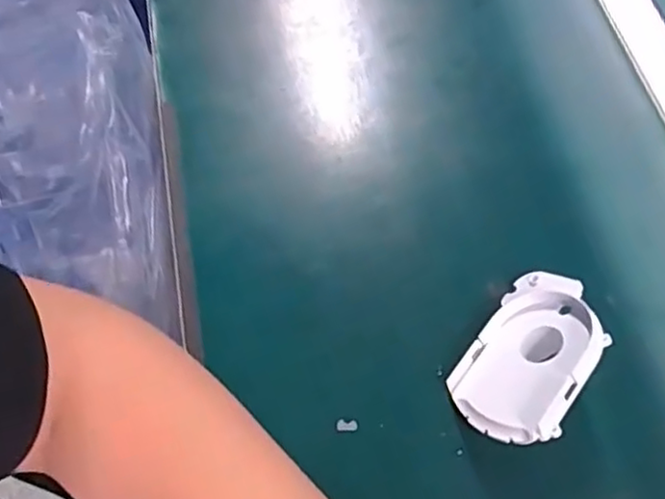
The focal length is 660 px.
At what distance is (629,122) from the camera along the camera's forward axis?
445mm

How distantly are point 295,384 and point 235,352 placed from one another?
0.135 ft

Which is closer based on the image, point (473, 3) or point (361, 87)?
point (361, 87)

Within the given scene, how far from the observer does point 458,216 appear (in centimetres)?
42.2

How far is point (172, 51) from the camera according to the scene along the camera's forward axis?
485 mm

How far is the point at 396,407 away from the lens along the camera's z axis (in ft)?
1.190

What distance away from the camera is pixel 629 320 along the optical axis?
0.387 meters

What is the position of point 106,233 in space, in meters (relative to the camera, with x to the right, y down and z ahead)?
(-0.177, -0.012, 0.521)

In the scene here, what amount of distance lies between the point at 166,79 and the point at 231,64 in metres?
0.047

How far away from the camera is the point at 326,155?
1.462 feet

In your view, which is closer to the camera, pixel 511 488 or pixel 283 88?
pixel 511 488

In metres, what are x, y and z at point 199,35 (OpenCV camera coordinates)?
(-0.098, -0.159, 0.490)

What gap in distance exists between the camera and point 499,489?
1.132ft

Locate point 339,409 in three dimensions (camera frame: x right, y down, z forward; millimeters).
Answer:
(4, 88, 362)

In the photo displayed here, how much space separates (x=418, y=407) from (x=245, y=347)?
4.10 inches

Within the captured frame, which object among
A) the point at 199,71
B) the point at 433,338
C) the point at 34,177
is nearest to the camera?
the point at 433,338

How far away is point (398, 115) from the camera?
0.462m

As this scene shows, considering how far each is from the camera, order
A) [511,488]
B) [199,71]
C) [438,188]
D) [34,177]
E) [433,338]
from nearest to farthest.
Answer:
1. [511,488]
2. [433,338]
3. [438,188]
4. [199,71]
5. [34,177]

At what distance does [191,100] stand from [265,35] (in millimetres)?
74

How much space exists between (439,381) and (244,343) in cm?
11.4

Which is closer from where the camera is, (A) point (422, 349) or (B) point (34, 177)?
(A) point (422, 349)

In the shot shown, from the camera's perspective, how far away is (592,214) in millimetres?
415

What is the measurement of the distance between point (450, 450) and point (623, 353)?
0.116 m
